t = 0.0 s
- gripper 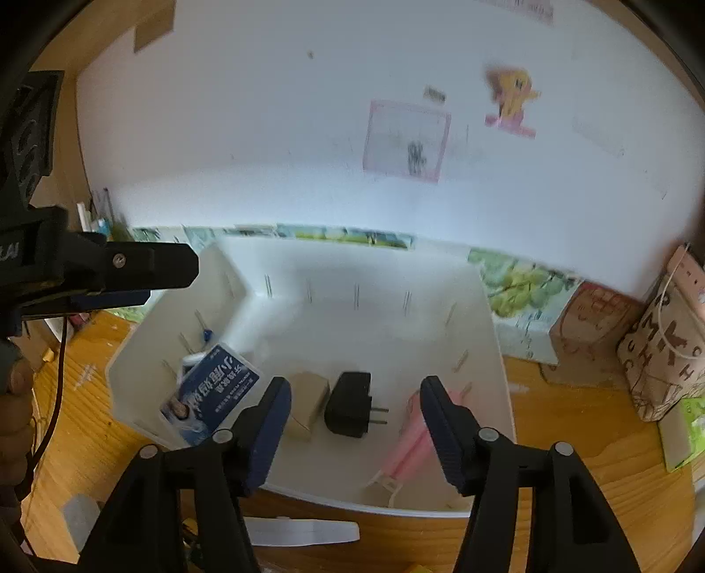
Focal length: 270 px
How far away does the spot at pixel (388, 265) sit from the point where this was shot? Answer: It's roughly 29.4 centimeters from the lens.
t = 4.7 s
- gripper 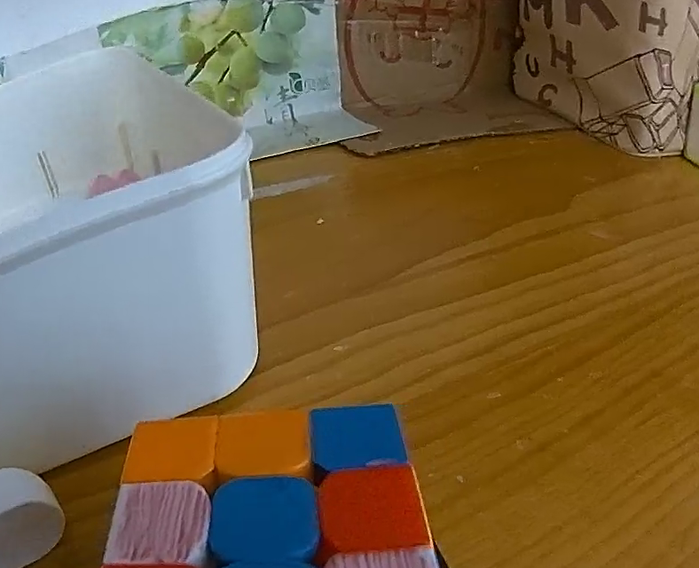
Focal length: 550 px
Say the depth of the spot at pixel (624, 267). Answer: Maybe 24.4 centimeters.
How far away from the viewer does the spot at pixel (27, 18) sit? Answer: 26.2 centimeters or so.
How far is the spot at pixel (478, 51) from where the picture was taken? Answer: It's 42.1 centimeters away.
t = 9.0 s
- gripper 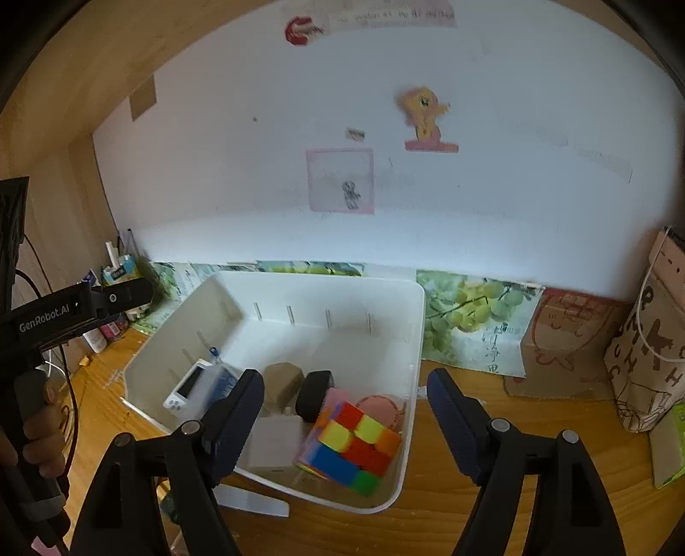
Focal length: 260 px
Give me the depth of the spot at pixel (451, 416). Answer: Looks like 8.6 centimeters.
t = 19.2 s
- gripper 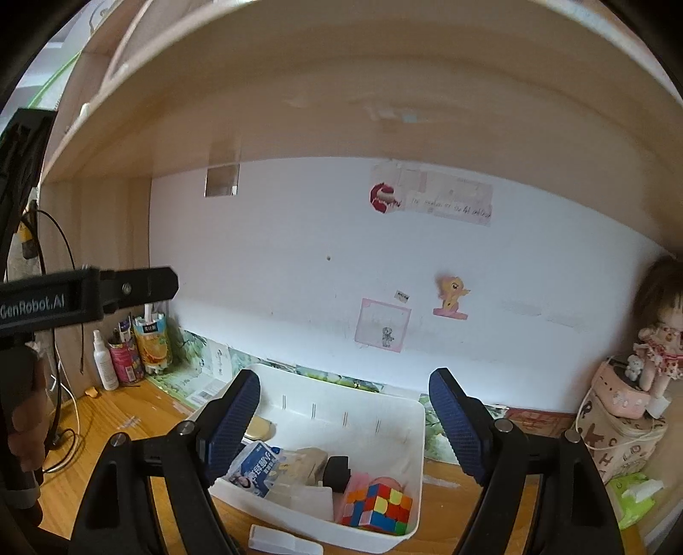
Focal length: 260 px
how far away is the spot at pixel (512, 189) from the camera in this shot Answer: Roughly 27.9 centimeters.
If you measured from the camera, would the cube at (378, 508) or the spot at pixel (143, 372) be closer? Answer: The cube at (378, 508) is nearer the lens.
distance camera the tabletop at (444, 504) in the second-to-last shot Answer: About 17.5 centimeters.
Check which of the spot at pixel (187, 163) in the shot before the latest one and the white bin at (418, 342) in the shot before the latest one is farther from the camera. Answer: The spot at pixel (187, 163) in the shot before the latest one, it's more distant.
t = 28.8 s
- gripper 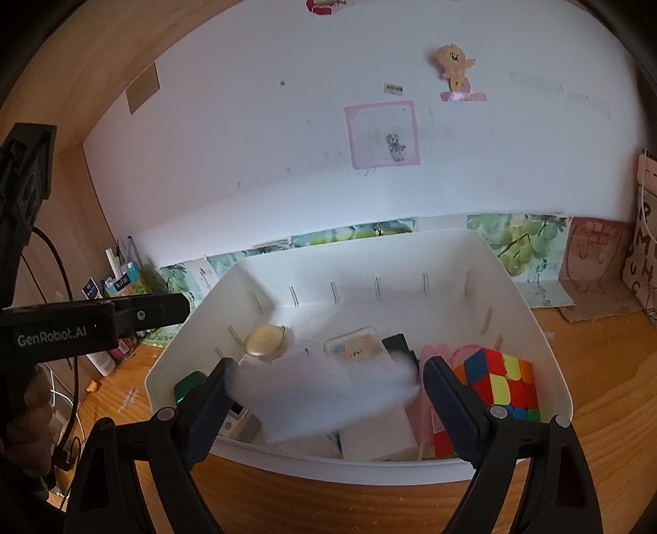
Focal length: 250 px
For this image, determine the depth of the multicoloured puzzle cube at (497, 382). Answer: 11.2 centimeters, roughly.
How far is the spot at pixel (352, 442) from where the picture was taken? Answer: 15.9 centimeters or so.
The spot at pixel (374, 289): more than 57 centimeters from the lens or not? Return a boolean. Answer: False
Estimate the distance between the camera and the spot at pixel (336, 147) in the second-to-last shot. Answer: Approximately 29.0 centimeters.
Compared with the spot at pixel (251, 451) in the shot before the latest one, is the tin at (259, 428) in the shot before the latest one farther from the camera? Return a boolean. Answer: True
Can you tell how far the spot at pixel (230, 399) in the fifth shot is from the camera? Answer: Approximately 9.6 centimeters.
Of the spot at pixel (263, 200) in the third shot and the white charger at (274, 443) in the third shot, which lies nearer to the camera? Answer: The white charger at (274, 443) in the third shot, it seems.
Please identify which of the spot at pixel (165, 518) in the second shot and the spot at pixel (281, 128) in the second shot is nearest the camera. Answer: Pretty sure it's the spot at pixel (165, 518) in the second shot.
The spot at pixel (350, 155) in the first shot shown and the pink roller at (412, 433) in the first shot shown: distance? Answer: Roughly 25.2 centimeters in a straight line.
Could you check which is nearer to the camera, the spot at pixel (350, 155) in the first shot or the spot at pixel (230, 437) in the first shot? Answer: The spot at pixel (230, 437) in the first shot is in front.
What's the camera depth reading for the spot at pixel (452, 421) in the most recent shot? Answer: The camera is 7.5 centimeters from the spot at pixel (452, 421) in the most recent shot.
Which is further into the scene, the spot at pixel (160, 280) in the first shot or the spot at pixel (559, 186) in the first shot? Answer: The spot at pixel (559, 186) in the first shot sits farther back.
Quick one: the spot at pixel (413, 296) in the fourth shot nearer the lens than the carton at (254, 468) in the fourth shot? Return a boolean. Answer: False
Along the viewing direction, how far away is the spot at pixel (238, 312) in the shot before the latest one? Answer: That's 45.3 centimeters.
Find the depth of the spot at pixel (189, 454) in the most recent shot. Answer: The spot at pixel (189, 454) in the most recent shot sits about 5.8 centimeters away.
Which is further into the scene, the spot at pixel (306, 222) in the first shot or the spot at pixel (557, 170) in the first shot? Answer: The spot at pixel (306, 222) in the first shot is more distant.
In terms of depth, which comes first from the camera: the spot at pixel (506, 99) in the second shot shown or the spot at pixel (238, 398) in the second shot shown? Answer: The closer one is the spot at pixel (238, 398) in the second shot shown.
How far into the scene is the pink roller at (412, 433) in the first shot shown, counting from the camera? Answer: Maybe 20.3 centimeters.
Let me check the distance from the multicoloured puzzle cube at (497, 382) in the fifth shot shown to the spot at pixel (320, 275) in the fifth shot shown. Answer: That's roughly 25.0 centimeters.
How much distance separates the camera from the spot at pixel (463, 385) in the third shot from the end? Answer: The spot at pixel (463, 385) in the third shot from the end sits about 27.7 centimeters away.
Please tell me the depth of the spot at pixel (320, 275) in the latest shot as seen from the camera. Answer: 32.7 centimeters from the camera.
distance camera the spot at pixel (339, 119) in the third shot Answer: About 21.2 centimeters from the camera.
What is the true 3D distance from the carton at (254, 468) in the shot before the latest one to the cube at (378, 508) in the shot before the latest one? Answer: Roughly 16.4 centimeters.
